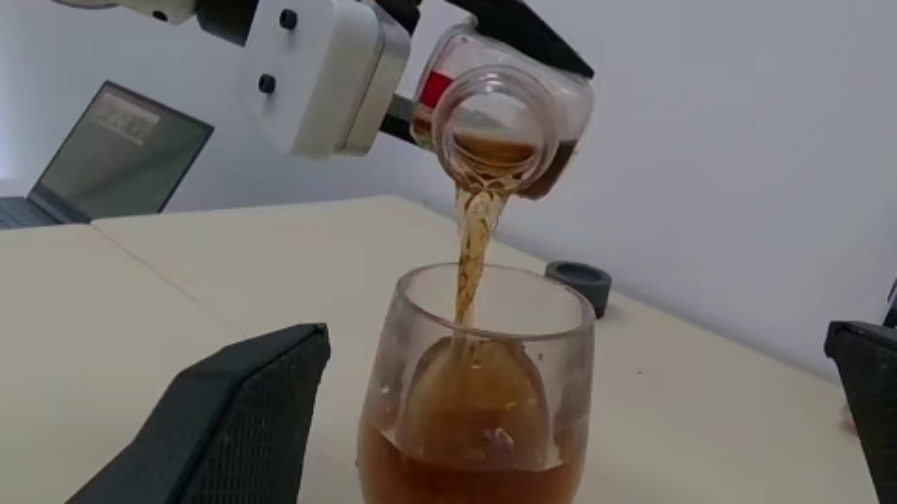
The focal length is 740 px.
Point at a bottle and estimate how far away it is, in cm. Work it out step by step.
Location: (503, 117)
Edges: (421, 78), (571, 158)
Size in pixels = sqrt((571 - 421)**2 + (158 - 78)**2) = 170 px
Real size ~ 5.6 cm
Depth = focal length * real size / size in pixels = 740 * 5.6 / 170 = 24.4 cm
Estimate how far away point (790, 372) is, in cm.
66.9
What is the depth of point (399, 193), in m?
0.956
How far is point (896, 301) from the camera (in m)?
0.573
